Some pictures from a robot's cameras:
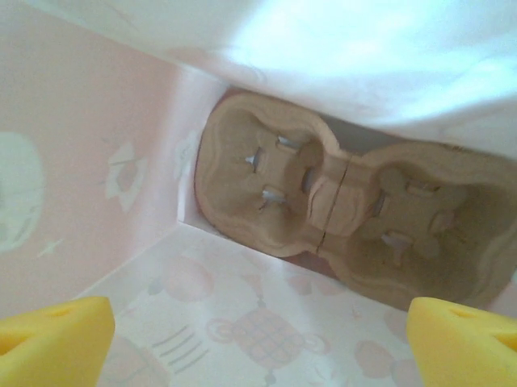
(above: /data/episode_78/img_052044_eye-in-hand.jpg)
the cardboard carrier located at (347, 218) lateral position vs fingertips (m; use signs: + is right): 0.058
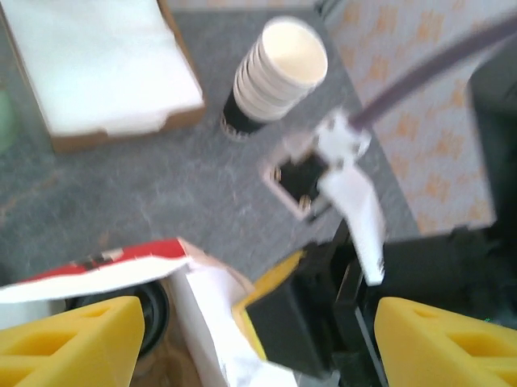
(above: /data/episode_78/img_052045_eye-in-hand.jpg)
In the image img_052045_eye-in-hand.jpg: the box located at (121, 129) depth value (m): 0.409
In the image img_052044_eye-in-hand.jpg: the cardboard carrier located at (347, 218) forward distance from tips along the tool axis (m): 0.112
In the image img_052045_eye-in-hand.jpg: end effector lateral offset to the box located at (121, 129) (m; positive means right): -0.179
